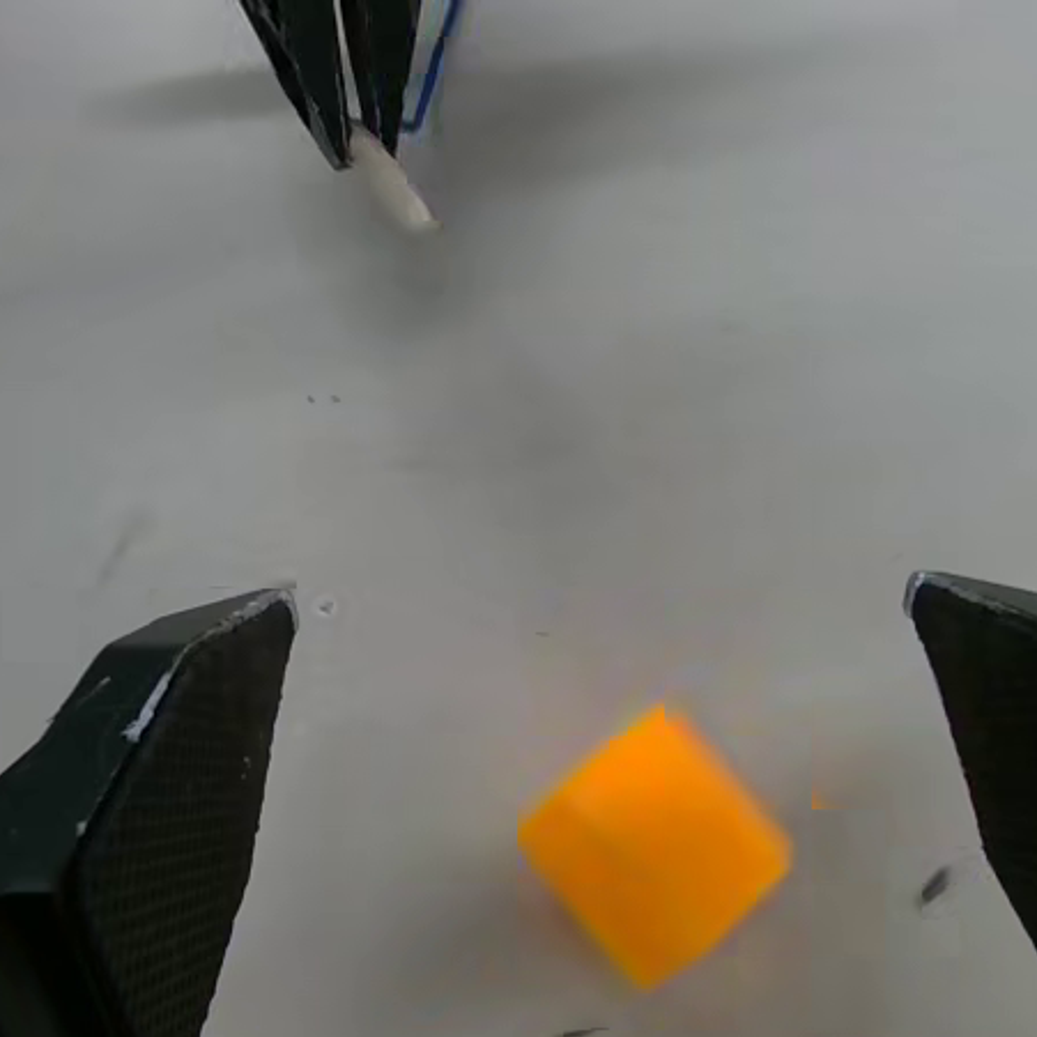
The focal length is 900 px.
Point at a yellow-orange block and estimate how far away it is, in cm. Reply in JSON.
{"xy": [647, 840], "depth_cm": 11.8}
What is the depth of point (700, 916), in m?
0.11
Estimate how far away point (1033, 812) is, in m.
0.08
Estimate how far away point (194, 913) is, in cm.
7.2
